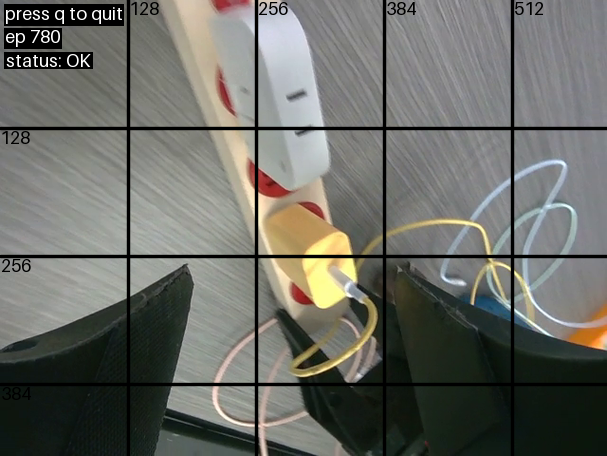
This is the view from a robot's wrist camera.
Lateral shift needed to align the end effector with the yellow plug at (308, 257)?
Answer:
Right: 0.6 centimetres.
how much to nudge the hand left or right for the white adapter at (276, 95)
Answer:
Left: 0.6 centimetres.
